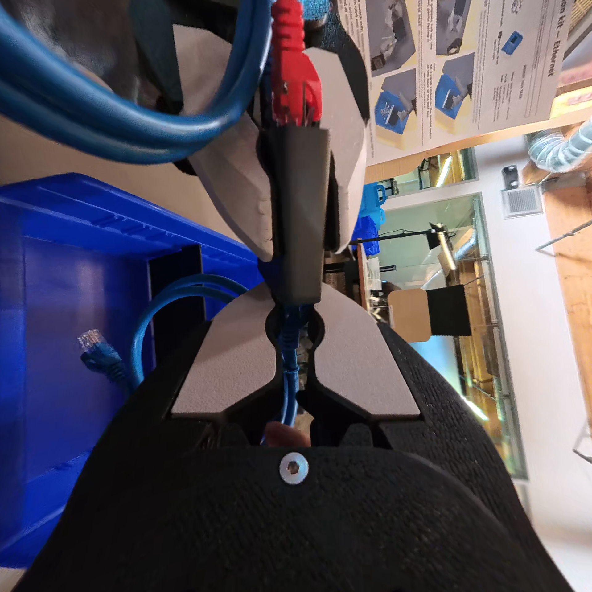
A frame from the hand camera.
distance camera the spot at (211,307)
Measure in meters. That's 0.391 m.
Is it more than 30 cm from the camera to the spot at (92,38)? Nope
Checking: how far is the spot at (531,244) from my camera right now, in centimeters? Maybe 319.7 cm.
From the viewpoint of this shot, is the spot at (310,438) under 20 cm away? Yep
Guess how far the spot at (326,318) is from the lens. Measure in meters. About 0.096 m.
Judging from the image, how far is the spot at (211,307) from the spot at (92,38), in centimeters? They're about 30.0 cm apart.
